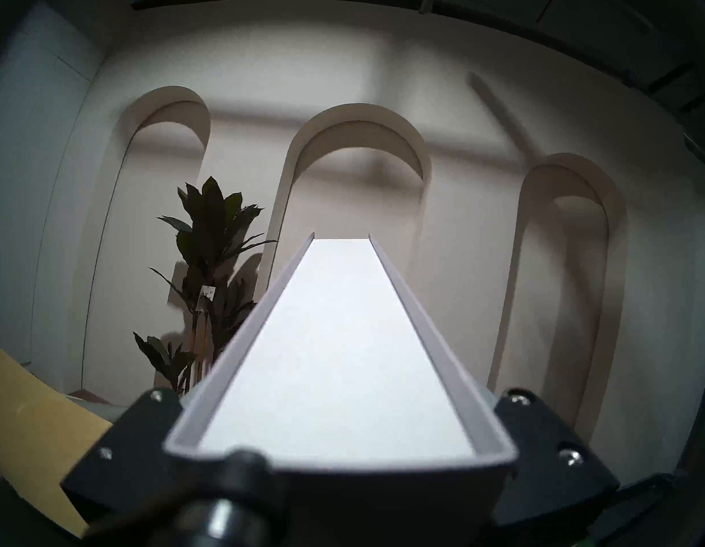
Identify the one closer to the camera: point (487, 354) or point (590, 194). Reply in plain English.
Between point (487, 354) and point (590, 194), the one that comes first in depth is point (487, 354).
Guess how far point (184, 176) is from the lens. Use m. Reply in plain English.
The depth of point (184, 176) is 1.69 m.
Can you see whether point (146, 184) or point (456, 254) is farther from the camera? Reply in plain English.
Depth comparison of point (146, 184) and point (456, 254): the farther is point (146, 184).
